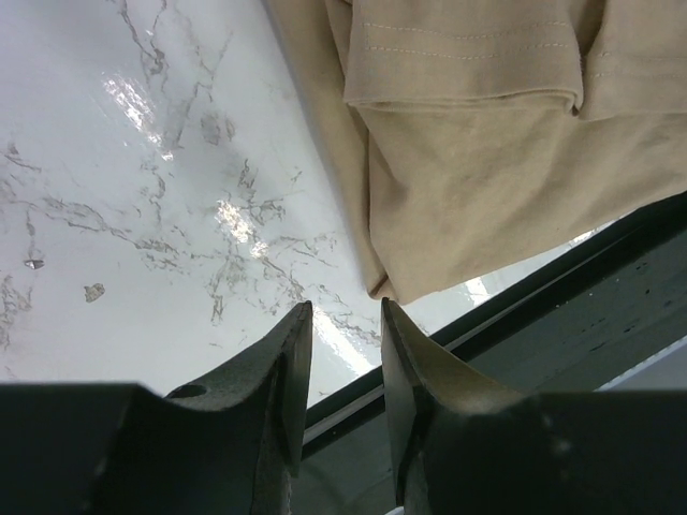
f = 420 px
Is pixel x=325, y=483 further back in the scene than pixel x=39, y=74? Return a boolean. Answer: true
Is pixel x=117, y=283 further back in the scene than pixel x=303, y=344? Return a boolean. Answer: true
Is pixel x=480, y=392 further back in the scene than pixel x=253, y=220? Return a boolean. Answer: false
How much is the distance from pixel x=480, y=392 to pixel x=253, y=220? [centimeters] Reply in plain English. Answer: Just about 14.0 centimeters.
